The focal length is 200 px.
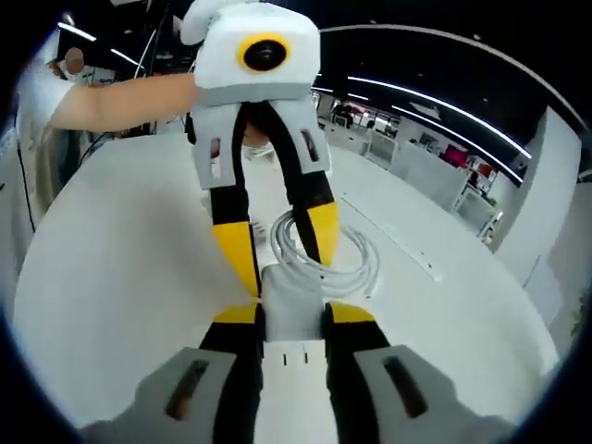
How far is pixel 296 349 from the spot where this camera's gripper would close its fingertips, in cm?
4.8

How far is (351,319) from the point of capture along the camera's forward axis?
8.7 centimetres

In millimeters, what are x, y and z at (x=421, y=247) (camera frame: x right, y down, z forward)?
(256, 54, 335)

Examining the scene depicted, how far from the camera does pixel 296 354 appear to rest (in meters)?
0.13

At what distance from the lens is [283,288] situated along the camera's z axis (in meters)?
0.11

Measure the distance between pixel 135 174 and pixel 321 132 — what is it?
350mm

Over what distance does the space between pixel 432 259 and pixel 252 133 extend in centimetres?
37.2

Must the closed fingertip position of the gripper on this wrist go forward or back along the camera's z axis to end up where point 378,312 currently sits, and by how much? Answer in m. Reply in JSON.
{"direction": "forward", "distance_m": 0.055}

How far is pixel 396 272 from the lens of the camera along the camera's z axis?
0.812 feet

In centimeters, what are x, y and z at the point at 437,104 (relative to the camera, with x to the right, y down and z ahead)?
(319.7, -264.1, 293.2)

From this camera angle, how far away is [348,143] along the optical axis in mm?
2563

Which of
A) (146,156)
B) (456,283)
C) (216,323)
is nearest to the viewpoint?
(216,323)

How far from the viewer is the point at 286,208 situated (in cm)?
30.8

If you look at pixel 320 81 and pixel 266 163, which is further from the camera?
pixel 320 81

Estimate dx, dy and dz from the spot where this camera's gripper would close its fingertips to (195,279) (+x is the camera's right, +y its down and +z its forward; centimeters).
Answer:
(-10.3, -0.1, 3.1)

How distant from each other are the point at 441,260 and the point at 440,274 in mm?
62

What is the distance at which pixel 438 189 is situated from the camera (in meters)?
0.86

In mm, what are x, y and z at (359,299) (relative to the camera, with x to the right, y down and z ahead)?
(70, 85, 193)

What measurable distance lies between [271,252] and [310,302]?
113 mm

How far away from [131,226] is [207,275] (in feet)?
0.41

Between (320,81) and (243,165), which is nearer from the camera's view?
(243,165)

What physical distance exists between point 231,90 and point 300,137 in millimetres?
56

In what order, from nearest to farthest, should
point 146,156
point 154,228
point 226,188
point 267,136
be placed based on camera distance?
point 226,188
point 267,136
point 154,228
point 146,156

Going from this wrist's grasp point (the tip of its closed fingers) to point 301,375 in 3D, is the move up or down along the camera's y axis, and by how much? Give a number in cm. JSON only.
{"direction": "down", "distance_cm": 6.0}

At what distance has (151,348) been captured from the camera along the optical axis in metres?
0.09

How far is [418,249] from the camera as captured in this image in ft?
1.07
